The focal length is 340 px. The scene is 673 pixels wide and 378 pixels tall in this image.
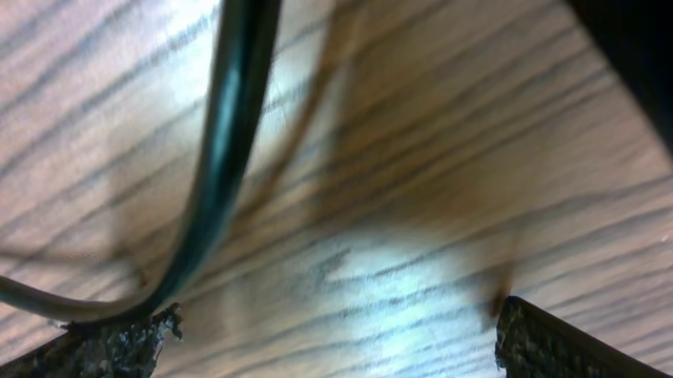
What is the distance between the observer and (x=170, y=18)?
0.225 feet

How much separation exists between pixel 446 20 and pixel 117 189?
0.085 meters

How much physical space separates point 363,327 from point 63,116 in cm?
9.4

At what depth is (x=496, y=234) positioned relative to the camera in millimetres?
89

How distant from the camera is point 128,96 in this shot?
0.075m

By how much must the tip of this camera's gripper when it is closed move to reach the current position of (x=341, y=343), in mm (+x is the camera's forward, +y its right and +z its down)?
(8, 3, 13)

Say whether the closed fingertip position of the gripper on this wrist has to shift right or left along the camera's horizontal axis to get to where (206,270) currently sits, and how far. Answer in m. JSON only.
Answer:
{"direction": "left", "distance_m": 0.034}

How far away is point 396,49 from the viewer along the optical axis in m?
0.071

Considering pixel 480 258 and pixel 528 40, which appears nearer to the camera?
pixel 528 40

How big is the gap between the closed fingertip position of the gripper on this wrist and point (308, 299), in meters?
0.008

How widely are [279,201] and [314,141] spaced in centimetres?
1.8

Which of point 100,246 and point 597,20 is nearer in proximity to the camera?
point 597,20

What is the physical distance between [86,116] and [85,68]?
0.41 inches

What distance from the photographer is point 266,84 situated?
73 mm

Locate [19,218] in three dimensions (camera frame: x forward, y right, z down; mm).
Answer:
(87, -81, 8)

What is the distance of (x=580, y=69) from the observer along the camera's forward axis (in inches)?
2.86

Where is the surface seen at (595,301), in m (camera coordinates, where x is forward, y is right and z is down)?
(0.098, 0.076, 0.033)

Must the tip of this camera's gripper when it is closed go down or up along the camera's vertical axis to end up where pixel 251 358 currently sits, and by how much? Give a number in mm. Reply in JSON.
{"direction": "down", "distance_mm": 19}

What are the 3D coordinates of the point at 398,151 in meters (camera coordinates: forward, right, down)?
(0.079, 0.015, -0.008)

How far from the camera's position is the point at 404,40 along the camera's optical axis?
70 millimetres

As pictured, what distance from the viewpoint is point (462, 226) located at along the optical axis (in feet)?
0.287

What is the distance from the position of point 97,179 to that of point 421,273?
0.086 metres

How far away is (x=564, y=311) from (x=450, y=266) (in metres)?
0.039

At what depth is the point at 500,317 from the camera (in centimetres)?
9.5
